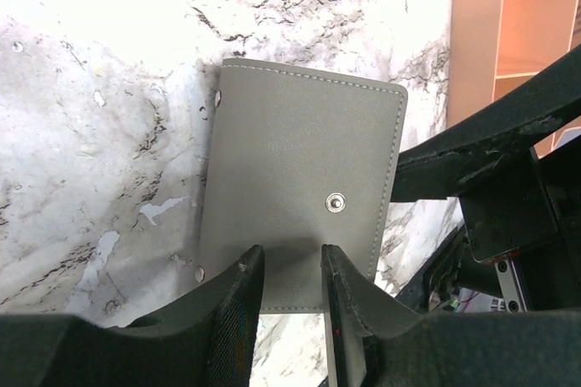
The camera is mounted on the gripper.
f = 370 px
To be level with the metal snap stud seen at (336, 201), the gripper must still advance 2.1 centimetres.
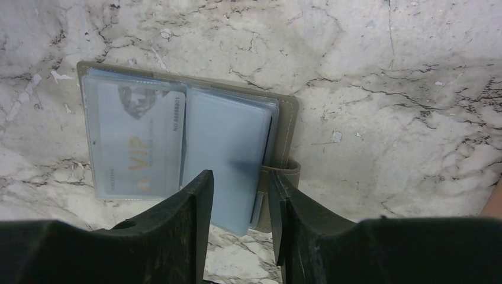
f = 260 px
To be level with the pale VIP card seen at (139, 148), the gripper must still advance 3.4 centimetres.
